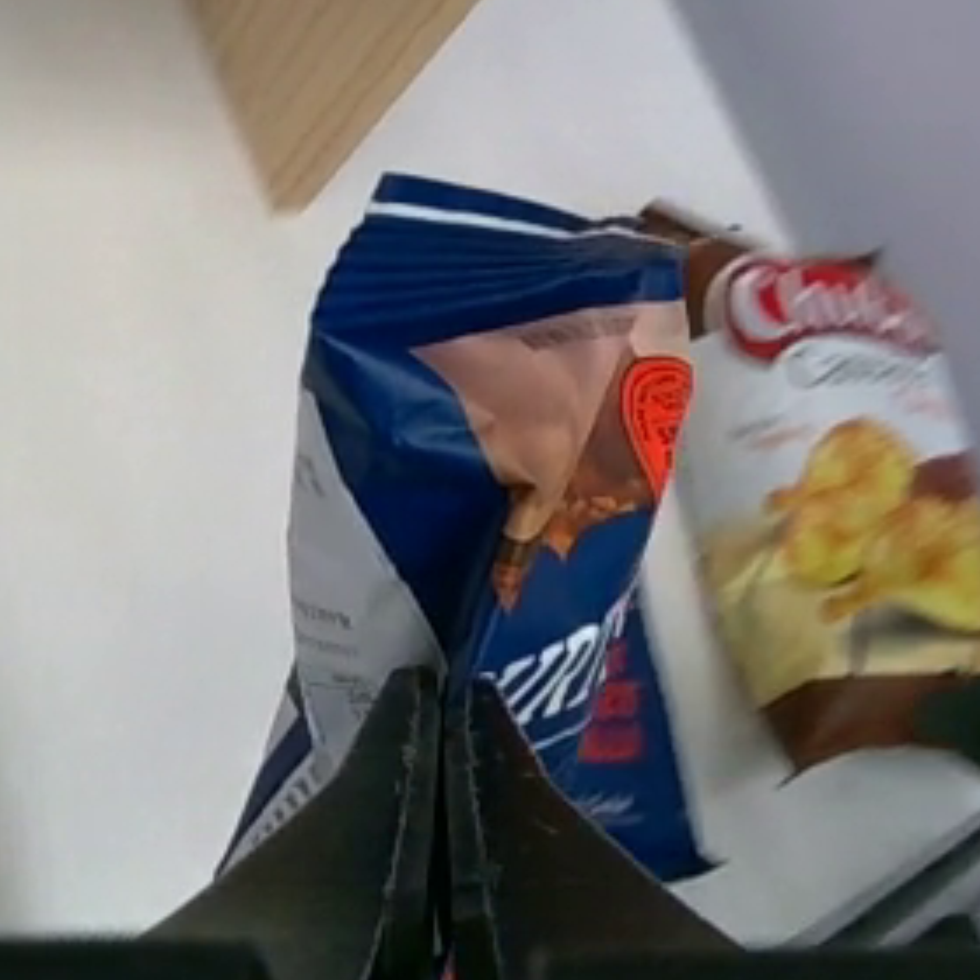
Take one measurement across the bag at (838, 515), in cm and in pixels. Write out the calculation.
Real size ≈ 23.5 cm
Endpoints: (750, 247), (912, 739)
Apparent size = √((912 - 750)² + (739 - 247)²) = 518 px
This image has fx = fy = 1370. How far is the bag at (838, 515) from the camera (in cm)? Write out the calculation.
Distance = focal length · real size / apparent size = 1370 · 23.5 / 518 = 62.2 cm
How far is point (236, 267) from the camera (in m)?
0.546
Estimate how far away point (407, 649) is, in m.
0.146
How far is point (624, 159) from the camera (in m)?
0.717
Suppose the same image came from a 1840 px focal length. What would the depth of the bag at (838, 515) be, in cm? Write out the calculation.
Distance = focal length · real size / apparent size = 1840 · 23.5 / 518 = 83.5 cm
